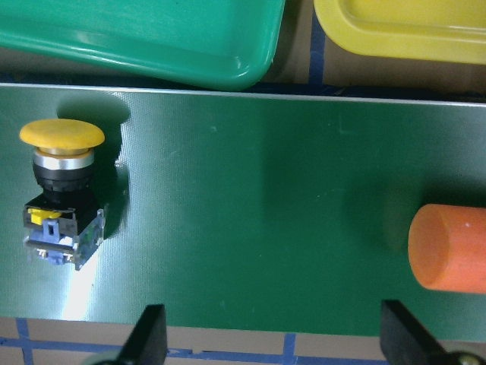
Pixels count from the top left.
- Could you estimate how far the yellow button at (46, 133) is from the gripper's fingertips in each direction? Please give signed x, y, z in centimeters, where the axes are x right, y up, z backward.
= (-11.2, 8.2, -1.8)
